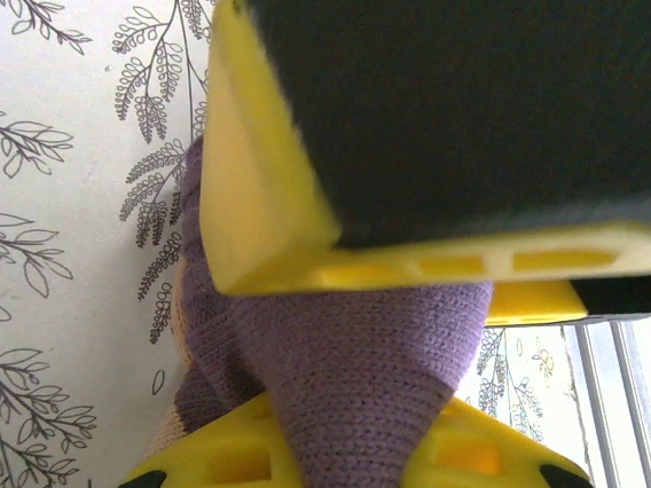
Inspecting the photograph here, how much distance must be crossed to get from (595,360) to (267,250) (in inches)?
7.74

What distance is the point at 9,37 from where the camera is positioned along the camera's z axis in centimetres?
10.3

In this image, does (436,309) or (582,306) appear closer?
(436,309)

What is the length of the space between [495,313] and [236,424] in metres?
0.067

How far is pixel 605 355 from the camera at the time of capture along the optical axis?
0.636 feet

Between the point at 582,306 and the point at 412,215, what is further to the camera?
the point at 582,306

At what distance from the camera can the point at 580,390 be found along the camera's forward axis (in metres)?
0.178

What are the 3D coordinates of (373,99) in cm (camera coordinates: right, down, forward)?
(0.4, -1.2, 3.8)

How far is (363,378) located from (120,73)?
0.098 m

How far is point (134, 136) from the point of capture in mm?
111

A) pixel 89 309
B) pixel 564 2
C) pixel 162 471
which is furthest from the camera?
pixel 89 309

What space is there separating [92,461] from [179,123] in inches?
3.18

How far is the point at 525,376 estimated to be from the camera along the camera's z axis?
0.162m

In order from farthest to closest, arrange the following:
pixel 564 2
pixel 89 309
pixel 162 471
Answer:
pixel 89 309, pixel 162 471, pixel 564 2

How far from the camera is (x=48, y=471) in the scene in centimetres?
8.6

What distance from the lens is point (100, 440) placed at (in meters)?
0.091

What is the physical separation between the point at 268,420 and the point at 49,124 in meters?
0.081

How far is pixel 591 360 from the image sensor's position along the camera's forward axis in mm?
187

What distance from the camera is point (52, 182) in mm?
99

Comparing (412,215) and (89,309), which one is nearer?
(412,215)

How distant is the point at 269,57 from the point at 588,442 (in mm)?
196

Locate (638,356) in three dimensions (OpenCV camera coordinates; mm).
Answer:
(152, 55, 207)

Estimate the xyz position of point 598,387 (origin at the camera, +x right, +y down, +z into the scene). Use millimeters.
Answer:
(118, 62, 185)
